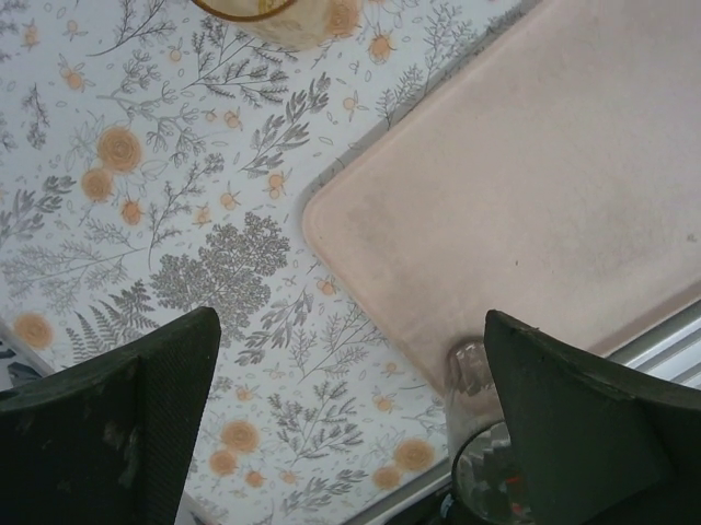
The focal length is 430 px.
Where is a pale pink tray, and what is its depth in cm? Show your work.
Pixel: (533, 196)
Endpoints: (462, 72), (667, 316)
Apparent span = √((667 - 462)² + (316 - 72)²) = 319 px
Physical span ≈ 27.3 cm
Distance = focal length × physical span / apparent span = 430 × 27.3 / 319 = 36.8 cm
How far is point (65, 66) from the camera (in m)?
0.362
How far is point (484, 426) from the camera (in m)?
0.260
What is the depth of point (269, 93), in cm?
35.3
